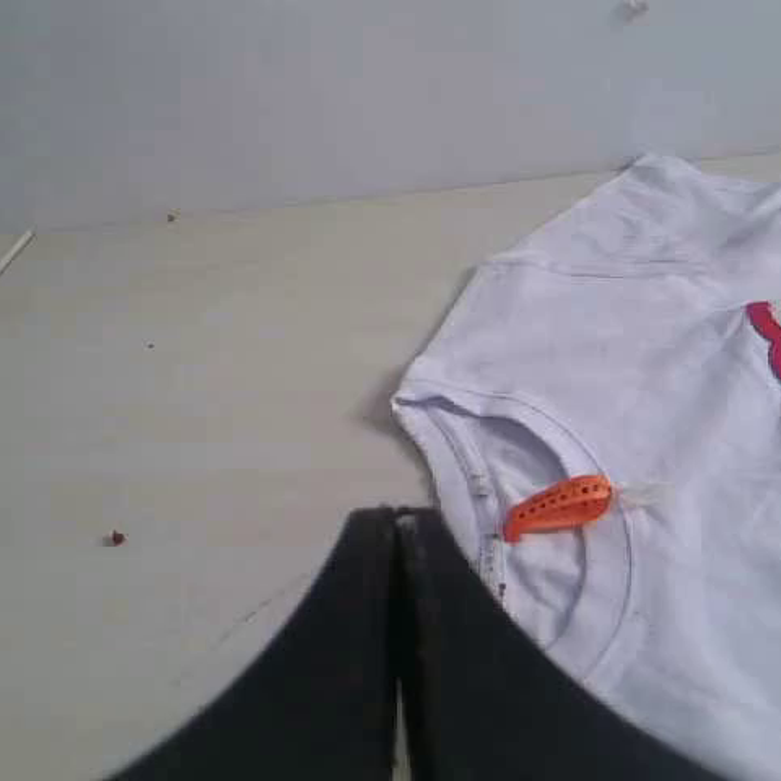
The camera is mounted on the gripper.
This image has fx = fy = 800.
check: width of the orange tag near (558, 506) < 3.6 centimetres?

yes

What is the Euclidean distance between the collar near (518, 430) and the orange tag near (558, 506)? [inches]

2.7

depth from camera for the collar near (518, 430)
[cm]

40.7

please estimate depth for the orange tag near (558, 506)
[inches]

13.6

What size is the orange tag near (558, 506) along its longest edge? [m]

0.052

